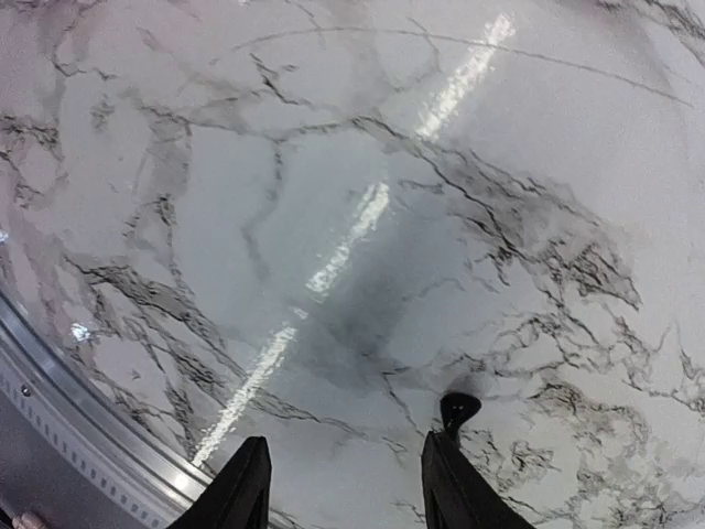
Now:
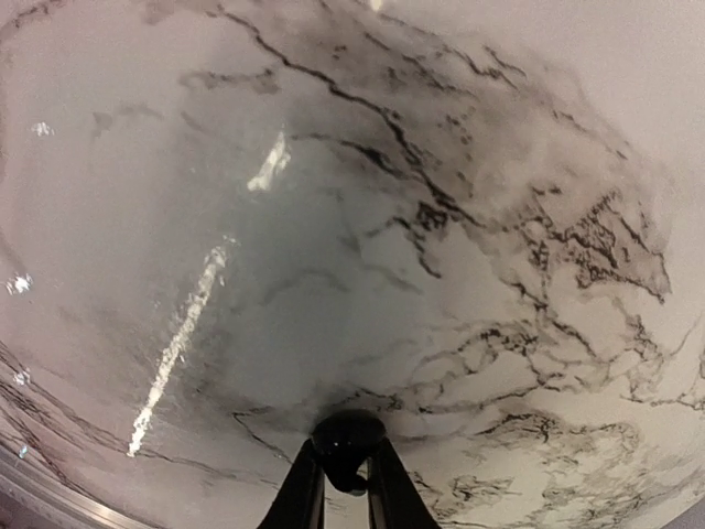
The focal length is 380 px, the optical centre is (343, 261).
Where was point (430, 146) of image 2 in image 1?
[504, 221]
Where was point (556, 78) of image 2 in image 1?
[560, 189]
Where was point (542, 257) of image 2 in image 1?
[558, 277]
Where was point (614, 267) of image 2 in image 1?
[599, 284]
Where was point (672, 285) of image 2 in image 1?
[641, 298]
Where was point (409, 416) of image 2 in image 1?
[489, 377]
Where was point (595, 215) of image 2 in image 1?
[584, 255]
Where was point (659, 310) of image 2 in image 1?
[636, 314]
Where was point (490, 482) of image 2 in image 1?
[538, 451]
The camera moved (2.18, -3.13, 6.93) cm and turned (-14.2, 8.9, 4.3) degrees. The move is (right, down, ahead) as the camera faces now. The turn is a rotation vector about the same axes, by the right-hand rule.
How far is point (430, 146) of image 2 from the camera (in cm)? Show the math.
In image 1: (504, 221)
Lens distortion: too large to triangulate
Depth by eye: about 5.5 cm
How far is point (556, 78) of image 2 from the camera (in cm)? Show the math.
In image 1: (560, 189)
Lens distortion: too large to triangulate
Depth by eye: about 4.9 cm
